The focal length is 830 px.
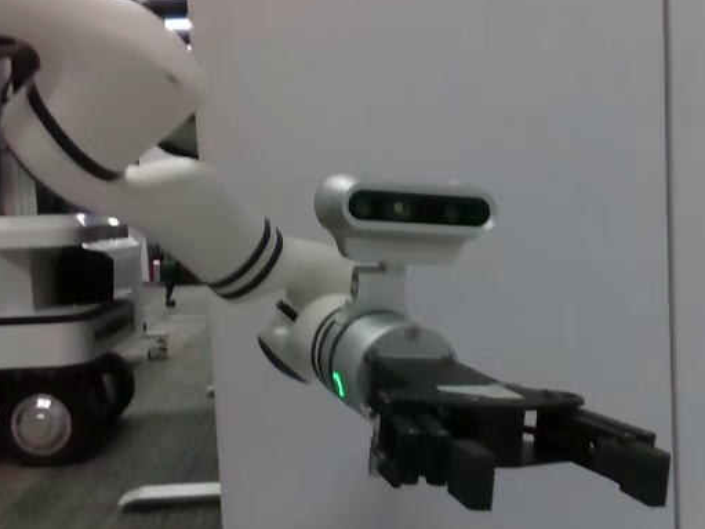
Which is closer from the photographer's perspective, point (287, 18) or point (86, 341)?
point (287, 18)

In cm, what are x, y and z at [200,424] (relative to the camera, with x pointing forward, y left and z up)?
(262.5, 47.4, -50.1)

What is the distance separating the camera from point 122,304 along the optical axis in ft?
8.426

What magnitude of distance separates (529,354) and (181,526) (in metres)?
1.314

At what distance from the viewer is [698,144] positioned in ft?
2.491

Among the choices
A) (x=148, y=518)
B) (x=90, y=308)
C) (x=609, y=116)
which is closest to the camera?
(x=609, y=116)

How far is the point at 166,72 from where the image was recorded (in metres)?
0.472

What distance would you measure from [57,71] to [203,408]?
8.066ft

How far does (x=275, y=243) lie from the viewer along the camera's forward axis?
601 mm

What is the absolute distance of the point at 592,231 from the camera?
2.539 ft

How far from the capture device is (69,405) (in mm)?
2313

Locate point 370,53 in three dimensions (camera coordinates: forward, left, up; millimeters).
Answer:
(770, -17, 193)

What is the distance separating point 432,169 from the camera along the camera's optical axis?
77.7cm

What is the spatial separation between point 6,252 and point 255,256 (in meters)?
1.797

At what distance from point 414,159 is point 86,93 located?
373mm

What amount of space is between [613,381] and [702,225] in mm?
167

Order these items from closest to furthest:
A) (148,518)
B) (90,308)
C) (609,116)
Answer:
(609,116), (148,518), (90,308)

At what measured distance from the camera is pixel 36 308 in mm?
2247

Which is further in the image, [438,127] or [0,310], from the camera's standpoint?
[0,310]

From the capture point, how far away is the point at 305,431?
0.806 meters

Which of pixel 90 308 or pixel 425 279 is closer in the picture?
pixel 425 279

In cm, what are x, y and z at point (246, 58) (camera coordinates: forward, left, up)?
(77.7, 9.7, 18.8)

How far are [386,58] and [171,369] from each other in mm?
2800
